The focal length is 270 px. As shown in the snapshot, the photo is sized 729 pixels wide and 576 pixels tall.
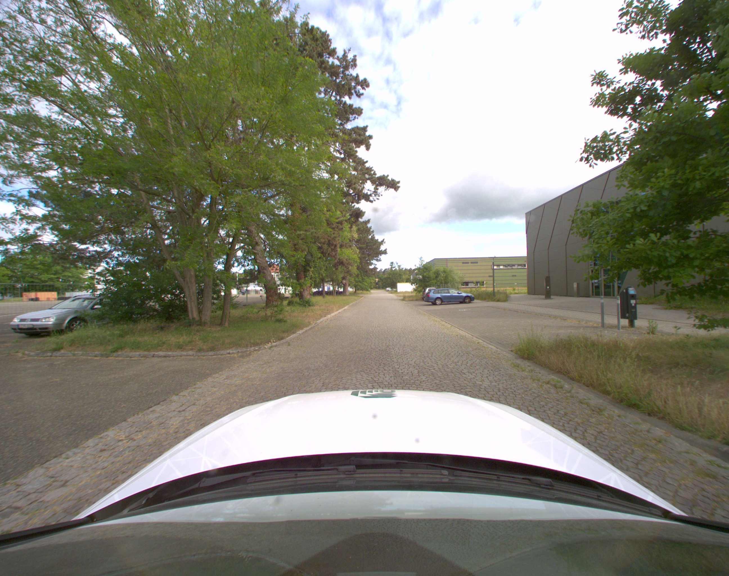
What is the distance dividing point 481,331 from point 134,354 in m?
10.4

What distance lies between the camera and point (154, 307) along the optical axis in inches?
377

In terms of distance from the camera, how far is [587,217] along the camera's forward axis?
4742 mm

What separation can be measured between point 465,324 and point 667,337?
6.08 metres

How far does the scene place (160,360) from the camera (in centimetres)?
653

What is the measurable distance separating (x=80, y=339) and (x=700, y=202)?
15207mm

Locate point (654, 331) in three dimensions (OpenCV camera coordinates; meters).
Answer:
(8.54, 1.32, 8.19)

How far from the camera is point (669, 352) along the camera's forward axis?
18.0 feet

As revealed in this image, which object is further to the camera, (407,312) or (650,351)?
(407,312)

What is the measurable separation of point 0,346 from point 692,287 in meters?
17.3

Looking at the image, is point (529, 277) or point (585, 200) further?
point (529, 277)

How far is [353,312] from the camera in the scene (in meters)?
18.2

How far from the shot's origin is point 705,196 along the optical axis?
5.29m

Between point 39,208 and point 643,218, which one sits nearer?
point 643,218

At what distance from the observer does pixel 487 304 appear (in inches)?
841

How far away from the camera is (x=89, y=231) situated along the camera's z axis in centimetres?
856

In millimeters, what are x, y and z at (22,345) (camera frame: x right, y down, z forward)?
(-10959, 1848, 8624)

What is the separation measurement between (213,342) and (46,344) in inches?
206

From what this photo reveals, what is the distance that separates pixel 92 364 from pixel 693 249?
11.5m

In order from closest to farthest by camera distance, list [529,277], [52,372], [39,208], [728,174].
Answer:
1. [728,174]
2. [52,372]
3. [39,208]
4. [529,277]

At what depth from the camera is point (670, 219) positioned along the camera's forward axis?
4927 mm

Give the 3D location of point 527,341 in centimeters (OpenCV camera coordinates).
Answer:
(365, 126, 631)

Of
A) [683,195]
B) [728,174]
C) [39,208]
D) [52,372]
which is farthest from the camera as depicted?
[39,208]
